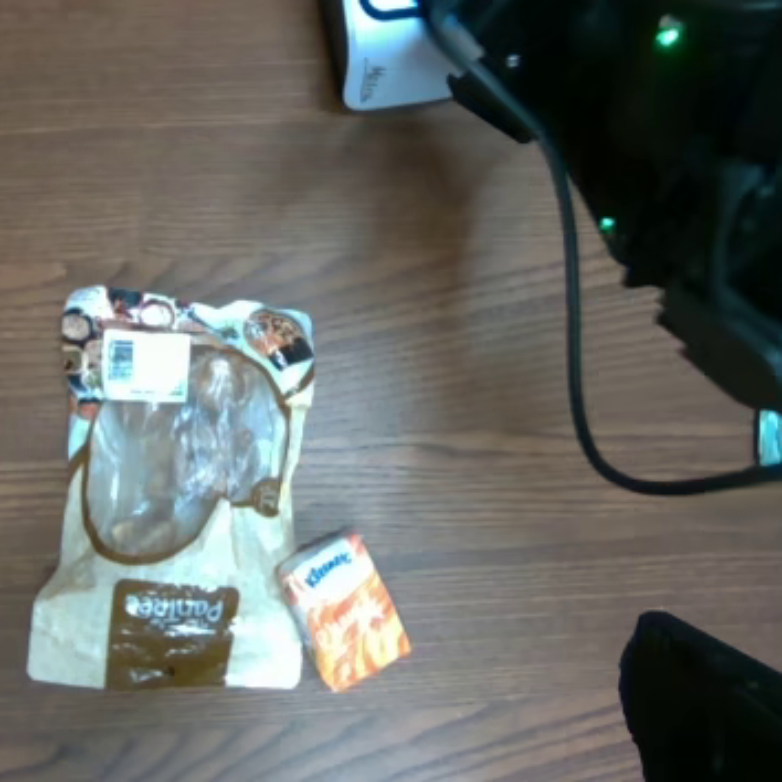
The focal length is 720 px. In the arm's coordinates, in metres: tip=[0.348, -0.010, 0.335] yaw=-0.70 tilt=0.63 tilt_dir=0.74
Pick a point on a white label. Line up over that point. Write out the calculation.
White label: pixel (144, 354)
Spot straight below the gripper: (231, 537)
Offset right in the picture ≈ -0.051 m
Offset up in the picture ≈ 0.102 m
Picture right, in the arm's axes = (cos(yaw), sin(yaw)) = (cos(-0.70), sin(-0.70)) = (0.765, -0.644)
Picture up, in the arm's axes = (-sin(yaw), cos(yaw)) = (0.644, 0.765)
Move = offset right × picture right + offset up × picture up = -0.051 × (0.765, -0.644) + 0.102 × (0.644, 0.765) = (0.027, 0.111) m
New position = tip + move = (0.348, -0.010) + (0.027, 0.111) = (0.375, 0.101) m
Length of the move = √(0.027² + 0.111²) = 0.114 m
Lined up before the move (within 0.02 m)? 0.114 ≥ 0.02, so no
